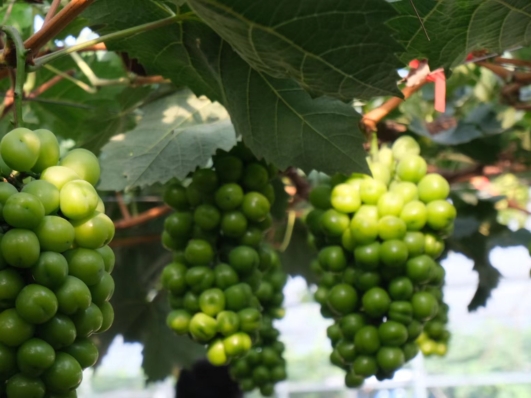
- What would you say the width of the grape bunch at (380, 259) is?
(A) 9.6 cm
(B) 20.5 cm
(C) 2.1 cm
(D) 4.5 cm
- A
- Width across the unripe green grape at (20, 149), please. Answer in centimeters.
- 2.0 cm
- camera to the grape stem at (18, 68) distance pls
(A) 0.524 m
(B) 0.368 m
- A
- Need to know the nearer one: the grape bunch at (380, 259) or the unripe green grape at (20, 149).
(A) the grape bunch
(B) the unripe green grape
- B
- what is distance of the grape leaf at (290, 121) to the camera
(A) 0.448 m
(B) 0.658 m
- B
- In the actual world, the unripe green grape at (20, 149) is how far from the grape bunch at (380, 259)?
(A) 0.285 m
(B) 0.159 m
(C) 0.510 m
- A
